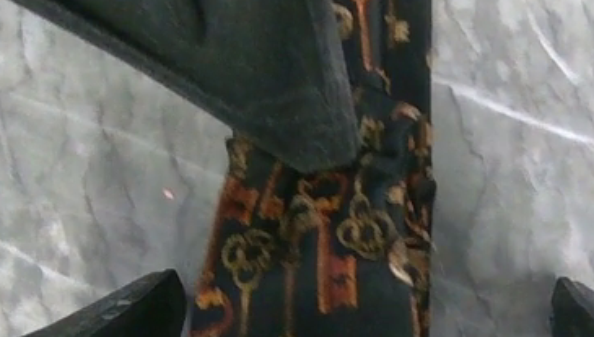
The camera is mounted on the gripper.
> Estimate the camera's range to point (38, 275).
Its depth is about 6.5 inches.
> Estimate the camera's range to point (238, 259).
Its depth is about 5.1 inches.
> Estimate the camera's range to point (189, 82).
Its depth is about 4.9 inches.
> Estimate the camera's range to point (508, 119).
Its depth is about 6.1 inches.
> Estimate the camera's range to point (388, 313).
Its depth is about 4.7 inches.
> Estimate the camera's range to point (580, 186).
Its depth is about 5.9 inches.
